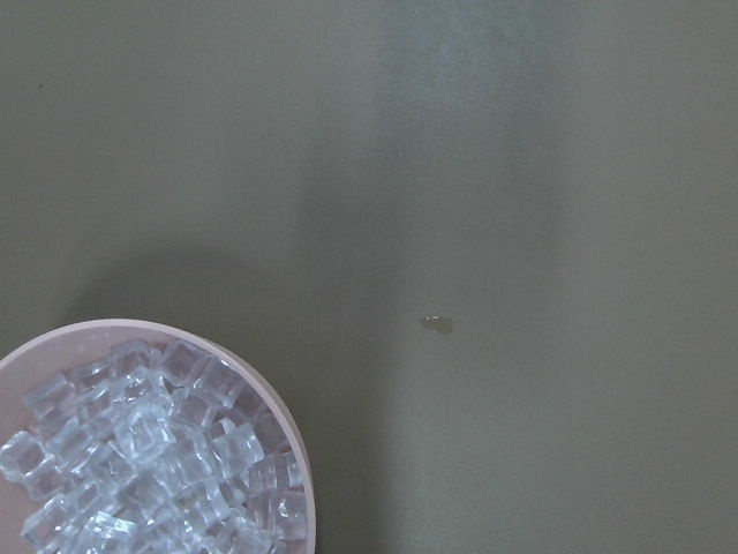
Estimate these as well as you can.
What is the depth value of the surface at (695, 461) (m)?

0.341m

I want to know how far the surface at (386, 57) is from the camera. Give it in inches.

14.3in

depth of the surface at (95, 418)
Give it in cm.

30.8cm

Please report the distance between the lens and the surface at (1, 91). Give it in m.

0.381m

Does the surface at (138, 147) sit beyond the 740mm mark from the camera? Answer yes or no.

no

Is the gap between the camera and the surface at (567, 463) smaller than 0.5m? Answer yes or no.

yes

